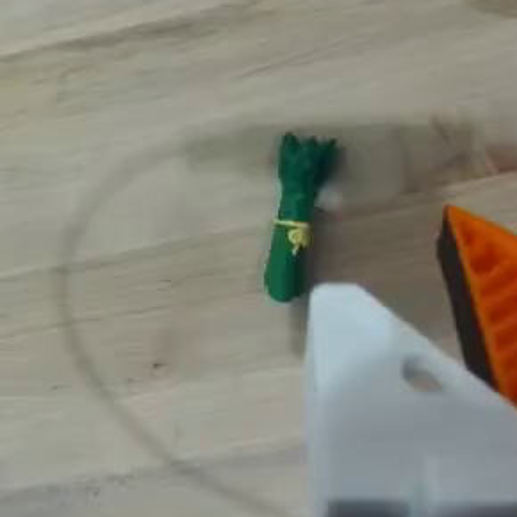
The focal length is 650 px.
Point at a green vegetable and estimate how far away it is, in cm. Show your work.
Position in the image: (295, 214)
Opposite edges: (286, 301), (310, 135)
Size in the image = √((310 - 286)² + (301 - 135)²) = 168 px
True size ≈ 10.4 cm
Distance = focal length · true size / size in the image = 650 · 10.4 / 168 = 40.2 cm
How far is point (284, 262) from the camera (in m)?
0.40
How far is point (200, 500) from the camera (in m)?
0.41
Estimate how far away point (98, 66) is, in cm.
43.0
